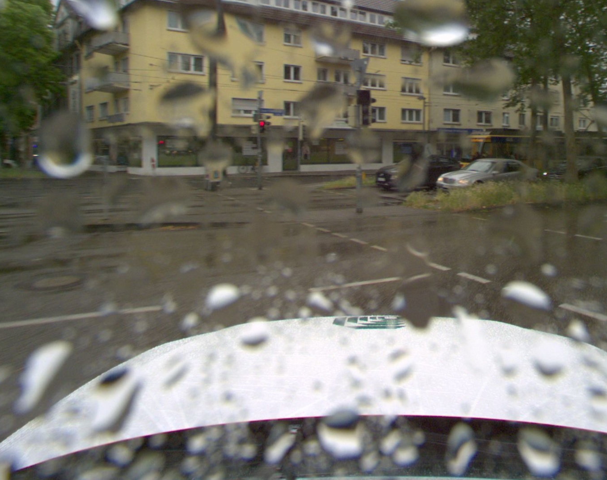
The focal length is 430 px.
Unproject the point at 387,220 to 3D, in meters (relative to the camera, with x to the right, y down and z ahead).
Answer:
(2.00, -0.45, 10.15)

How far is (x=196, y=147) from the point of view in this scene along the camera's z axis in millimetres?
30293

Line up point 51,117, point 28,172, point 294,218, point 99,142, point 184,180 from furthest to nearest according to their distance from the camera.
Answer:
point 51,117, point 99,142, point 28,172, point 184,180, point 294,218

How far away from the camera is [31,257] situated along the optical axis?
688 centimetres

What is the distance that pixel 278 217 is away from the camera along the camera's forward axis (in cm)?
1045

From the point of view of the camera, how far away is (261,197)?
1547cm

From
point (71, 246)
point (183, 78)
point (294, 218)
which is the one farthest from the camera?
point (183, 78)

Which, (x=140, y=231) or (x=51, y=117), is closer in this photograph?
(x=140, y=231)

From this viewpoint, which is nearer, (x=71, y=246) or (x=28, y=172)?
(x=71, y=246)

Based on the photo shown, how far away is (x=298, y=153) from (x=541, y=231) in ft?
86.2

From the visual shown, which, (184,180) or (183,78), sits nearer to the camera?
(184,180)

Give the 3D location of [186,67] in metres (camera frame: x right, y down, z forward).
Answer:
(-7.98, -11.53, 29.24)

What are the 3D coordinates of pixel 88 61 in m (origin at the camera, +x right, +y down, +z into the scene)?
(-17.65, -14.52, 36.35)

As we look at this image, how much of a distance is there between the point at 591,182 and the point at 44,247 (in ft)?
55.2

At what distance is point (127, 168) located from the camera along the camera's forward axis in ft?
112

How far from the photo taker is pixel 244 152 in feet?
104

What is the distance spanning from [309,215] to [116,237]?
434cm

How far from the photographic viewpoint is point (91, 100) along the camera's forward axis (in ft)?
119

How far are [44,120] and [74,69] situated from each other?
11394 millimetres

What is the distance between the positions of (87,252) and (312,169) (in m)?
27.5

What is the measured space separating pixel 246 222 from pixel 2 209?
711 cm

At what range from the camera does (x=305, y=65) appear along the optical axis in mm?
32085

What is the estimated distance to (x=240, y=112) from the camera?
31.0 metres
